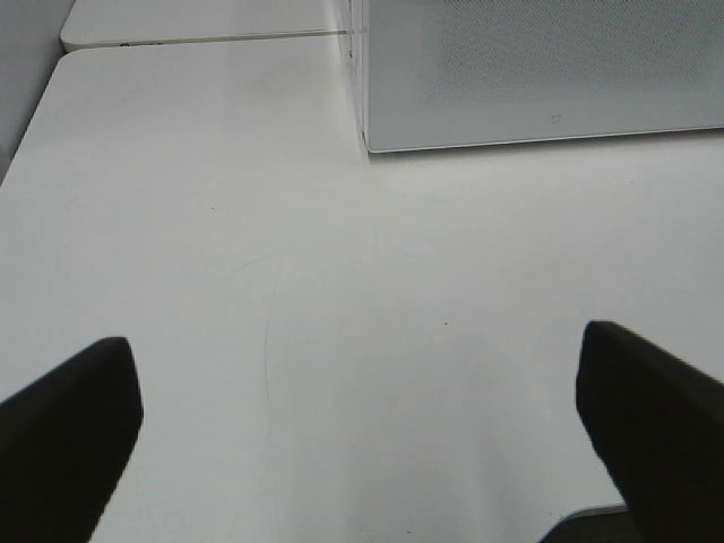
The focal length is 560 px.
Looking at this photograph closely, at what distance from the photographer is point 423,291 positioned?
0.436 m

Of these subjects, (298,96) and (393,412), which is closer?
(393,412)

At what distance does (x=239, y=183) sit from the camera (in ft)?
1.703

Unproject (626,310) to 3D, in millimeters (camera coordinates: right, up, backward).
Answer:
(199, -48, -421)

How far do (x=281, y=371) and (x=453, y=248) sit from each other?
0.174 meters

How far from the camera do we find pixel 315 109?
1.950ft

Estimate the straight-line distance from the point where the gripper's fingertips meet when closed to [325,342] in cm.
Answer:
29.0

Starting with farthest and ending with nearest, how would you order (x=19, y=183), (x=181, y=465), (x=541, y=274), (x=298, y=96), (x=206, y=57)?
(x=206, y=57)
(x=298, y=96)
(x=19, y=183)
(x=541, y=274)
(x=181, y=465)

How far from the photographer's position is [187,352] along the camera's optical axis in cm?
40.4

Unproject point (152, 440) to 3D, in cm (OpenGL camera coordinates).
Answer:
(-13.3, -12.5, -36.2)

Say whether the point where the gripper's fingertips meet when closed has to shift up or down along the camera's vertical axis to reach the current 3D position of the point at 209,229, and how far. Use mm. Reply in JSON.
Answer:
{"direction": "up", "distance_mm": 47}

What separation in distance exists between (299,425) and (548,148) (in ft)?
1.164

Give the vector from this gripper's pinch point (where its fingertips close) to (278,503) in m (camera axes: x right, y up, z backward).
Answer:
(-0.048, -0.121, -0.214)

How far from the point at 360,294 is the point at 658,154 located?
327 millimetres

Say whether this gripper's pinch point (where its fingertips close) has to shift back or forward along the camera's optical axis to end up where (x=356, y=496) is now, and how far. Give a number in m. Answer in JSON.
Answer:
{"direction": "forward", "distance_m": 0.216}

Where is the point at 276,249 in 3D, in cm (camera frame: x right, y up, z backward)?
(-7.0, -0.2, -46.6)

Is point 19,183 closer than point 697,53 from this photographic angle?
No

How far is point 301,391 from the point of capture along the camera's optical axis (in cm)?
38.2

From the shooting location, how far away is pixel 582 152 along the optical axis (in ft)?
1.773

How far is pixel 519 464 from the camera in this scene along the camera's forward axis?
0.348 meters

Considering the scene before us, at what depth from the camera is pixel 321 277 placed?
0.446m

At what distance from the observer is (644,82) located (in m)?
0.497

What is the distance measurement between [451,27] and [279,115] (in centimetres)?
21.7

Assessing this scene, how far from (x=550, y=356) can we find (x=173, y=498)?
10.38 inches

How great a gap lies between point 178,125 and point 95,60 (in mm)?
174

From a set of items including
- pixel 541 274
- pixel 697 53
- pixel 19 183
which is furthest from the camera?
pixel 19 183

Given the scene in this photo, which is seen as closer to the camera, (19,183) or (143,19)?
(19,183)
